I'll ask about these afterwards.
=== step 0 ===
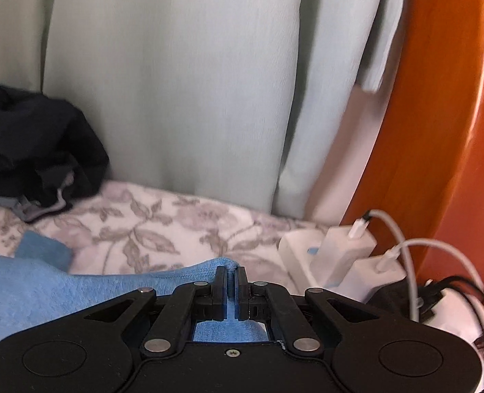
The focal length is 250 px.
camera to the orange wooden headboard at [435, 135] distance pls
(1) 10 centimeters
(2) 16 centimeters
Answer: (2) 16 centimeters
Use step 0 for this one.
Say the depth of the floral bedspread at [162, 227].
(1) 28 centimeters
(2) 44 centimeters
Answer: (1) 28 centimeters
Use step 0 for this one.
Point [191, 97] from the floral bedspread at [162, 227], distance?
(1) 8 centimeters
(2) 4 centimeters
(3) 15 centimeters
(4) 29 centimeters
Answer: (3) 15 centimeters
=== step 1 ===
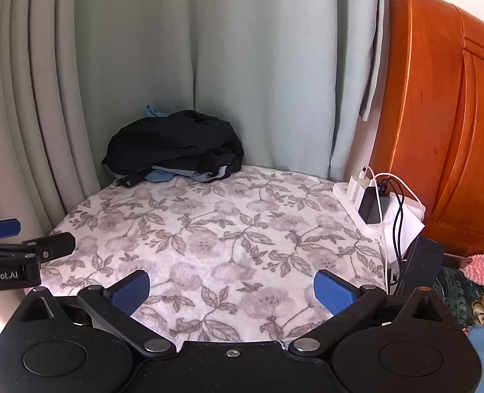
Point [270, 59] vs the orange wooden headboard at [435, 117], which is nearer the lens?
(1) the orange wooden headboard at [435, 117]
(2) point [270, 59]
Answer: (1) the orange wooden headboard at [435, 117]
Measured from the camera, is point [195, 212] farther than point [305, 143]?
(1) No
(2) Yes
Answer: (1) No
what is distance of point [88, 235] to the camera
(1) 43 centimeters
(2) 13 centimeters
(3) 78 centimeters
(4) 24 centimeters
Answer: (1) 43 centimeters
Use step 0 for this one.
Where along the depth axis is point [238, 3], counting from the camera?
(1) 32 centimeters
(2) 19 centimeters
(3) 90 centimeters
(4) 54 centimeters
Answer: (2) 19 centimeters
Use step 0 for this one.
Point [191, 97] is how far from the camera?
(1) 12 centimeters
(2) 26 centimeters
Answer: (2) 26 centimeters
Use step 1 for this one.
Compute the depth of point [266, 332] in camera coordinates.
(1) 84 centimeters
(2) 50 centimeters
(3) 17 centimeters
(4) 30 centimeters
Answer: (4) 30 centimeters
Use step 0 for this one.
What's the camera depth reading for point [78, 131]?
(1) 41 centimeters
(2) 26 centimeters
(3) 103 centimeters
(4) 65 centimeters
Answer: (2) 26 centimeters
